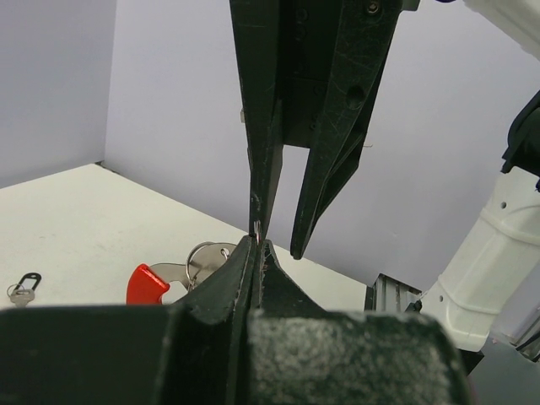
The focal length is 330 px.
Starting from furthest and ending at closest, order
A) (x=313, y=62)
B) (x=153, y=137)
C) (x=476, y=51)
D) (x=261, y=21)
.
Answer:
(x=153, y=137) > (x=476, y=51) > (x=313, y=62) > (x=261, y=21)

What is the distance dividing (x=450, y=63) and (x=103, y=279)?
653 mm

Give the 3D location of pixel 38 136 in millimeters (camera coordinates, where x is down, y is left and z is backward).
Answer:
(-141, 463, -661)

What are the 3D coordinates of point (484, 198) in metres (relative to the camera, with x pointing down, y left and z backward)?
(-0.014, -0.395, -0.600)

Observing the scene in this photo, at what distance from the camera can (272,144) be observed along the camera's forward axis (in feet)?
0.516

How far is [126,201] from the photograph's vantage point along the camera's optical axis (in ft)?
2.305

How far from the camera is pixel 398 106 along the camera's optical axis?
595mm

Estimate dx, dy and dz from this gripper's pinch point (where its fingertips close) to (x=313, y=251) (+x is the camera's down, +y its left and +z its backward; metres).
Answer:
(0.084, -0.107, -0.601)

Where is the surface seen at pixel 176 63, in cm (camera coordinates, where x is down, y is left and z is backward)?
(-30.6, 19.6, -70.8)

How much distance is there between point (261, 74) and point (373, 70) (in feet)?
0.158

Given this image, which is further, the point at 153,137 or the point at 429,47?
the point at 153,137

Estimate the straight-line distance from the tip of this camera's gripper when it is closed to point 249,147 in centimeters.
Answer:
4.7

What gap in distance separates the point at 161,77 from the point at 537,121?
67.9 centimetres

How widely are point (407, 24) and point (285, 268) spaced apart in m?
0.480

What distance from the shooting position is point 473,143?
22.65 inches

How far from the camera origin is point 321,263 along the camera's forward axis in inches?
29.71

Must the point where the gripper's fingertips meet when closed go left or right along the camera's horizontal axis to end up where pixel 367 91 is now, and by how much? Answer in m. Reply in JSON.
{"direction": "right", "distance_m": 0.047}

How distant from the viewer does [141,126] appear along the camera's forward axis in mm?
790

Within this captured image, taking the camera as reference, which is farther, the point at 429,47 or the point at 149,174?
the point at 149,174

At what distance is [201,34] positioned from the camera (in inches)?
26.41

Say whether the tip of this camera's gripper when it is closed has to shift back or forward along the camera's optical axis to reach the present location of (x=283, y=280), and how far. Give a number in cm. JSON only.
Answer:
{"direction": "back", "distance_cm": 5.5}

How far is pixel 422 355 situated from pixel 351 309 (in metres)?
0.607

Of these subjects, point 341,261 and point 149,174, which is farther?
point 149,174

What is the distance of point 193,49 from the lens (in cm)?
68.6

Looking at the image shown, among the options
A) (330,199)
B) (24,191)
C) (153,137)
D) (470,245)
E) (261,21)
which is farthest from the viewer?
(153,137)

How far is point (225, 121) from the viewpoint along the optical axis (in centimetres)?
71.7

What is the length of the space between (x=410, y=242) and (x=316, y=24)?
611 mm
